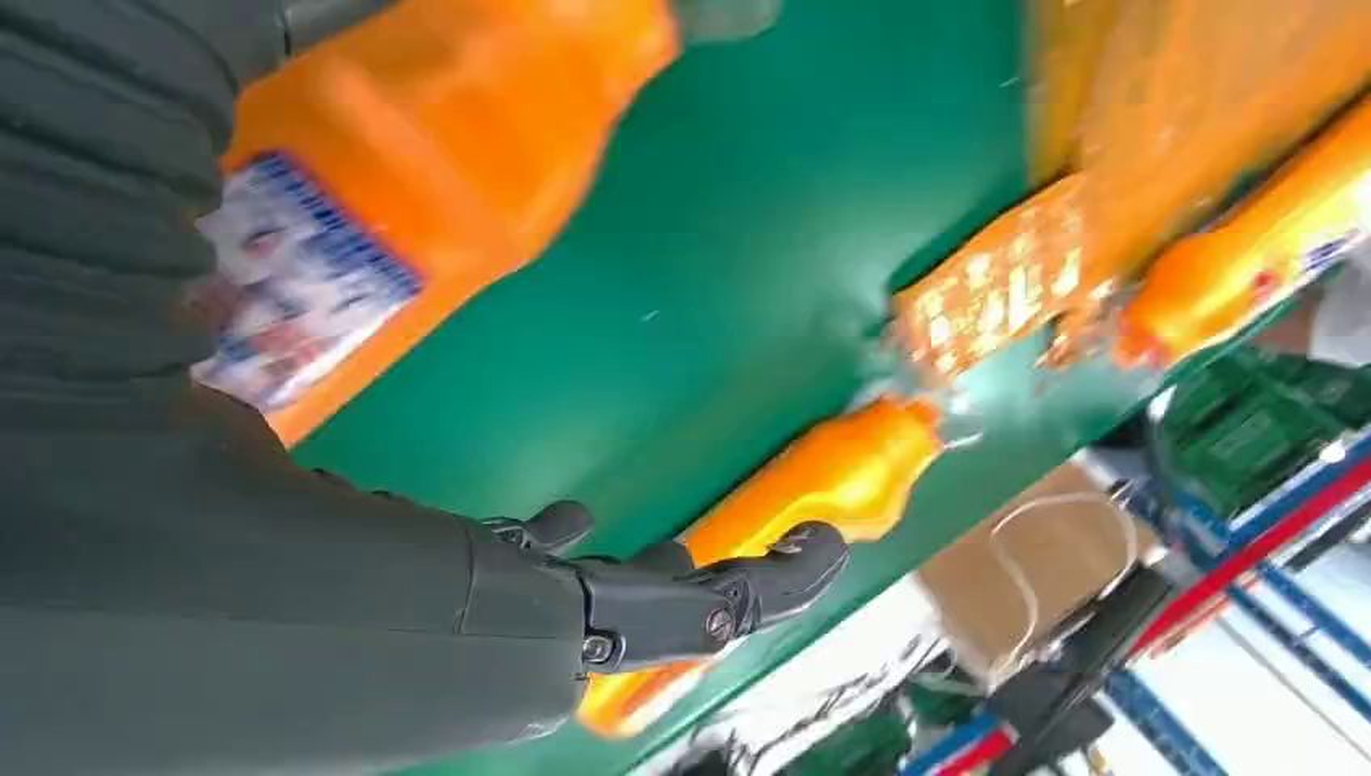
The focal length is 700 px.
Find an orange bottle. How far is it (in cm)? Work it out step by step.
Pixel: (1236, 267)
Endpoints: (1232, 214), (1291, 291)
Size in pixels = √((1291 − 1232)² + (291 − 214)²) = 97 px
Actual size ≈ 6.5 cm
Depth = focal length × actual size ÷ size in pixels = 700 × 6.5 ÷ 97 = 46.9 cm
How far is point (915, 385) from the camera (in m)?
0.460
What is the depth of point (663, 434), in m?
0.377
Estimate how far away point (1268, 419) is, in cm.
233.8
